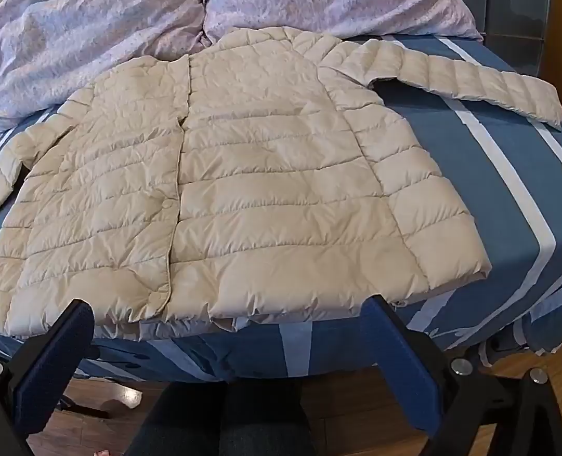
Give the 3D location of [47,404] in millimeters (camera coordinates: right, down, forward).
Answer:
(-63, 53, 63)

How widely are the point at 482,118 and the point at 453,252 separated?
0.254m

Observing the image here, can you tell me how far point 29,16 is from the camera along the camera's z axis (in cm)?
43.4

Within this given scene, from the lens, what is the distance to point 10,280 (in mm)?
265

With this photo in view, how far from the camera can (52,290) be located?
230mm

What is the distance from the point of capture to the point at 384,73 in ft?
1.260

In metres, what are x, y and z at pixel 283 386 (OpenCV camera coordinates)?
(0.013, 0.260, 0.482)

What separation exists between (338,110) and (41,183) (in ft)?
1.329

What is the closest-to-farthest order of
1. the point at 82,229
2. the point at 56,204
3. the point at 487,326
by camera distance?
the point at 82,229 < the point at 56,204 < the point at 487,326

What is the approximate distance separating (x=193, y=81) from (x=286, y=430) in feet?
1.790

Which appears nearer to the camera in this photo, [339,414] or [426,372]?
[426,372]

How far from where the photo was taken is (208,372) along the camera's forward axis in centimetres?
37.5

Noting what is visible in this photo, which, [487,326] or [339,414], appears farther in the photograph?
[339,414]

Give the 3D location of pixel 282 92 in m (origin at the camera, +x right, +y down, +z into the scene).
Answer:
(0.006, -0.176, 0.392)

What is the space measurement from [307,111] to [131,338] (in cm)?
30.5

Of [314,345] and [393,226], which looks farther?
[314,345]

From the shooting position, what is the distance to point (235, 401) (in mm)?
448

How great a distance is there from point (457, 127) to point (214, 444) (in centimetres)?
55.5

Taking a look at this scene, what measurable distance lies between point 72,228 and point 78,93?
388mm

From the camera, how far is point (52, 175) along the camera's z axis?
35.8 centimetres

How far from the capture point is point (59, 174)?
356 millimetres

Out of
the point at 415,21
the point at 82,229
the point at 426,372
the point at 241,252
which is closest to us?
the point at 426,372

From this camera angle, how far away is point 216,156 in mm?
320
